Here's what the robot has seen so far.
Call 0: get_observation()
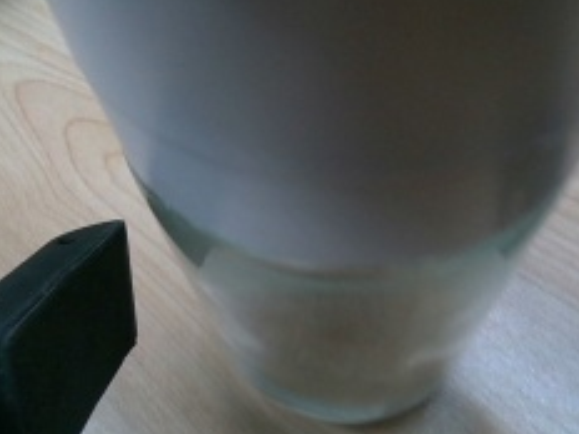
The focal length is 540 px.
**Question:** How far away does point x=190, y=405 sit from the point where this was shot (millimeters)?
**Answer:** ~125 mm

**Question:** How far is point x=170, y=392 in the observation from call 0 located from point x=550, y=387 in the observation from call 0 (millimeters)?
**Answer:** ~89 mm

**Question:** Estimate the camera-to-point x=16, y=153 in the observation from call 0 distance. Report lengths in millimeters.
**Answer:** ~154 mm

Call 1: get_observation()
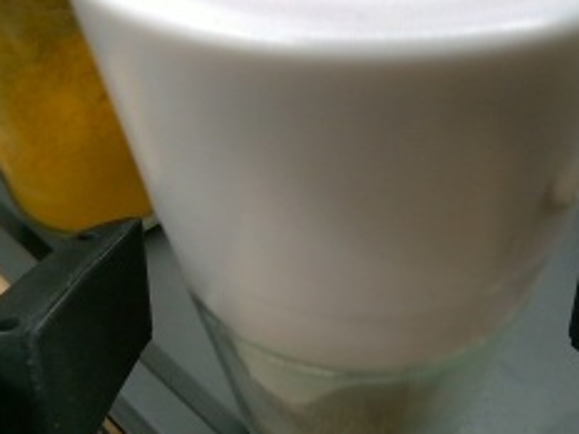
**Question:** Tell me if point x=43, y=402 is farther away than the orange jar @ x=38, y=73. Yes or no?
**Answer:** no

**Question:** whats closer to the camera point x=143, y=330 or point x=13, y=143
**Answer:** point x=143, y=330

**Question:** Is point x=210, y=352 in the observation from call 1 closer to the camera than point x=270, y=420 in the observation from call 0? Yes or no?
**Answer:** no

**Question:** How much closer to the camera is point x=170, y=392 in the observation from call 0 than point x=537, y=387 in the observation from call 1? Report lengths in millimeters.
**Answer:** 31 mm

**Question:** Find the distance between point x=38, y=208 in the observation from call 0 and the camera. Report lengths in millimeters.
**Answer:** ~145 mm

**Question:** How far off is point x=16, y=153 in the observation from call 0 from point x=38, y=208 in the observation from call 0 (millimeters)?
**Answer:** ~21 mm

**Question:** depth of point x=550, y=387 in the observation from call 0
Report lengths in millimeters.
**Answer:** ~126 mm

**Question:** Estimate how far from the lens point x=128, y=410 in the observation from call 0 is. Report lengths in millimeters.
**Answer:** ~124 mm

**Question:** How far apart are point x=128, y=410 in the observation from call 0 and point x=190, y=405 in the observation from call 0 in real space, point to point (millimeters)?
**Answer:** ~14 mm

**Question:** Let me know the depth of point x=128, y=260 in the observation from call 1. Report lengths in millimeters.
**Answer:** ~90 mm

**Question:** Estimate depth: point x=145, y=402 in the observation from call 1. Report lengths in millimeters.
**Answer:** ~140 mm

